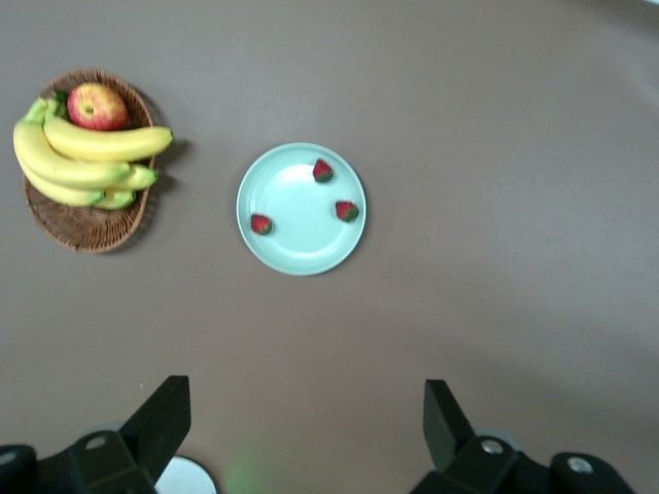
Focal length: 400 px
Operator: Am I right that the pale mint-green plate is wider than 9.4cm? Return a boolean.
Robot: true
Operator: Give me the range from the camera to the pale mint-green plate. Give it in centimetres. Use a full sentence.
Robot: The pale mint-green plate has a depth from the camera of 63.5cm.
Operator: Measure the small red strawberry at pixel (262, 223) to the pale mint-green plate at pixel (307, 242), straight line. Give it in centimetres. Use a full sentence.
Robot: In the real scene, the small red strawberry at pixel (262, 223) and the pale mint-green plate at pixel (307, 242) are separated by 7.7cm, point to point.
